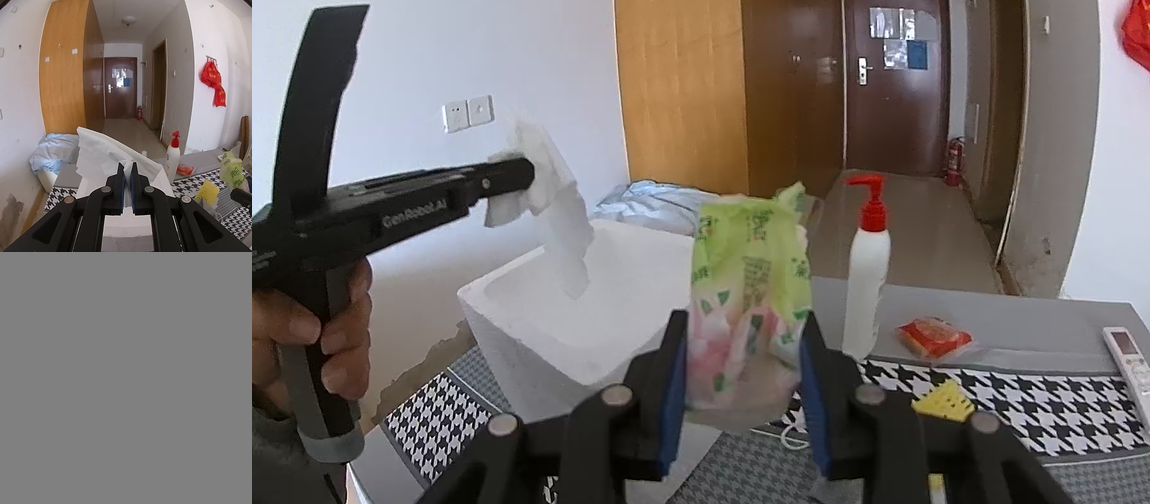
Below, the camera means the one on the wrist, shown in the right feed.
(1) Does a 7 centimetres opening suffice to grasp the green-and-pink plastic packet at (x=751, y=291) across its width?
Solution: yes
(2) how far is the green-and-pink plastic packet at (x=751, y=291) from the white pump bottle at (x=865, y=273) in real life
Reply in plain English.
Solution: The distance from the white pump bottle at (x=865, y=273) to the green-and-pink plastic packet at (x=751, y=291) is 27.4 centimetres.
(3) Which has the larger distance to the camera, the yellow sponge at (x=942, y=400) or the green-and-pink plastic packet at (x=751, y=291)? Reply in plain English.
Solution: Of the yellow sponge at (x=942, y=400) and the green-and-pink plastic packet at (x=751, y=291), the camera is farther from the yellow sponge.
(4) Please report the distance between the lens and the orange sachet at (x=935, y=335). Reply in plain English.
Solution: The orange sachet at (x=935, y=335) lies at roughly 38.6 centimetres from the camera.
